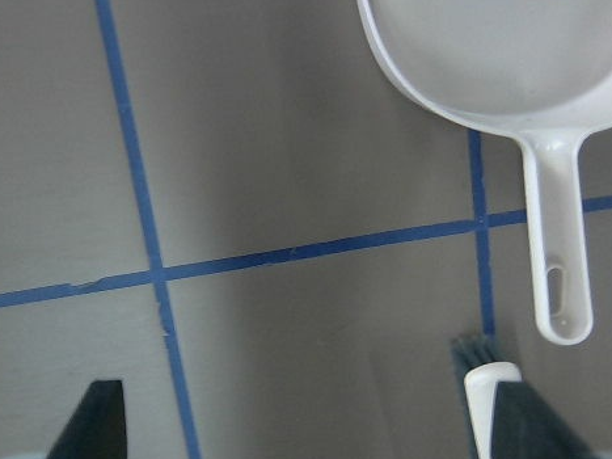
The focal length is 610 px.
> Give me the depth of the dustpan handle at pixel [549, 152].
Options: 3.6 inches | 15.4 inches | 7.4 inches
15.4 inches
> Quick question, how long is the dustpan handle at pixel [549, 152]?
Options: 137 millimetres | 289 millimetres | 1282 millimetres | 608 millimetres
137 millimetres
